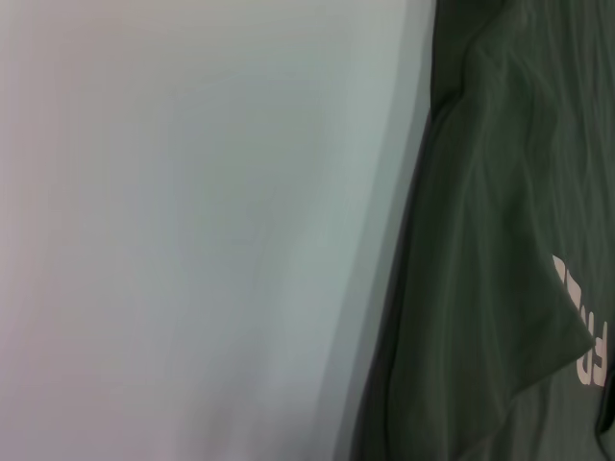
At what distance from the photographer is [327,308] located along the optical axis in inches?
7.21

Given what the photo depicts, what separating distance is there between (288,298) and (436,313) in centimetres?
6.6

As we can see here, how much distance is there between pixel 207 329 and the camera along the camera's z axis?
0.146m

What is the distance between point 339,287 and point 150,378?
0.074m

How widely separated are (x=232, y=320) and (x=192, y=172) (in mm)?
40

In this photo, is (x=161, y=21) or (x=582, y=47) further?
(x=582, y=47)

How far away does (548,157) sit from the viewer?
318 millimetres

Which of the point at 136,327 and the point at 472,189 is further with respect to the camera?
the point at 472,189

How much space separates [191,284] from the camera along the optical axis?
5.64 inches

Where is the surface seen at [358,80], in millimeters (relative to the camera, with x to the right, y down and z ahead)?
(20, -53, 203)

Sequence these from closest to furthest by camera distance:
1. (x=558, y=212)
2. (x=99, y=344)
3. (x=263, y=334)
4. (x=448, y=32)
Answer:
(x=99, y=344) < (x=263, y=334) < (x=448, y=32) < (x=558, y=212)

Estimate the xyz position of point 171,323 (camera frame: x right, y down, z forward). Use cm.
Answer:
(-3.0, 2.1, 13.8)

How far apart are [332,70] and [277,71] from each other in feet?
0.088

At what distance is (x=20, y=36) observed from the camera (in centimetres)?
11.5

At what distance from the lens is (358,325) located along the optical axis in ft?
0.642

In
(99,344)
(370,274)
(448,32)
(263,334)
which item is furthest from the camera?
(448,32)

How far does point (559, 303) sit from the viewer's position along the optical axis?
0.864ft

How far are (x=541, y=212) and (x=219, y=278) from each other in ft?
0.748

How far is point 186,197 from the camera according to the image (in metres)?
0.143

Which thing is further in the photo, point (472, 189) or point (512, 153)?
point (512, 153)

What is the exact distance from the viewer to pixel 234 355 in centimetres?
15.3

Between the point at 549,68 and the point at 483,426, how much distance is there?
0.224m

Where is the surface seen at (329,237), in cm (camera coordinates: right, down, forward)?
(0.9, 0.1, 18.6)
